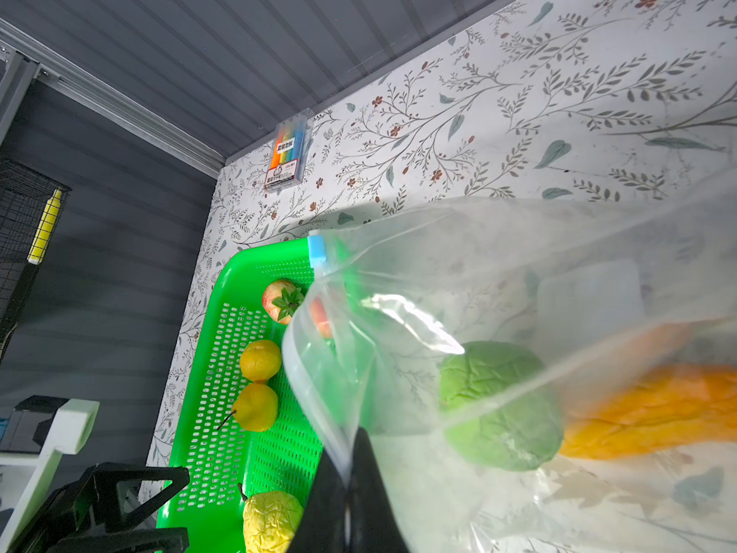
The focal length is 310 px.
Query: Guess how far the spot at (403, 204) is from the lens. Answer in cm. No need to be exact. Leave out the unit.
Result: 39
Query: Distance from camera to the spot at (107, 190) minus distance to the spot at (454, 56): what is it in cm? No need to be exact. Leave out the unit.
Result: 22
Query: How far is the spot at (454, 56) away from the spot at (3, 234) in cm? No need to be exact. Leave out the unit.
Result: 76
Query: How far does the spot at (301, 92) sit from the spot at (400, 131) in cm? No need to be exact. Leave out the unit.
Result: 27
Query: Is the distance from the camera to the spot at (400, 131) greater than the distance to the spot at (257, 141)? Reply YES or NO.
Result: NO.
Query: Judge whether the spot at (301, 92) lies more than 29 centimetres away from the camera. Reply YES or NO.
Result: YES.
